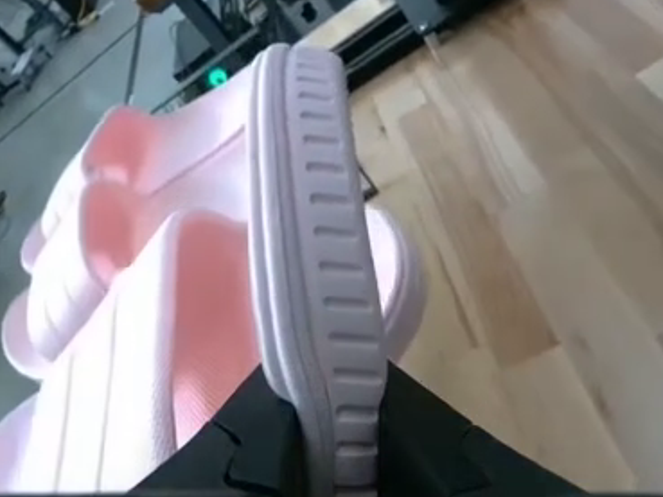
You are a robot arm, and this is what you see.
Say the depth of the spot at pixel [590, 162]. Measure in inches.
Roughly 16.6 in.

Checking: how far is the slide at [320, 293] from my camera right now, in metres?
It's roughly 0.091 m from the lens.

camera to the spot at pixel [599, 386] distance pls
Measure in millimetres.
About 330 mm from the camera.

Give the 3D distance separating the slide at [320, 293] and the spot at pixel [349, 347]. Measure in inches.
Approximately 0.4 in.

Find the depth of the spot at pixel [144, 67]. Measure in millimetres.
Somewhere near 3775 mm.

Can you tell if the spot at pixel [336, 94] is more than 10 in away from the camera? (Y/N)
N

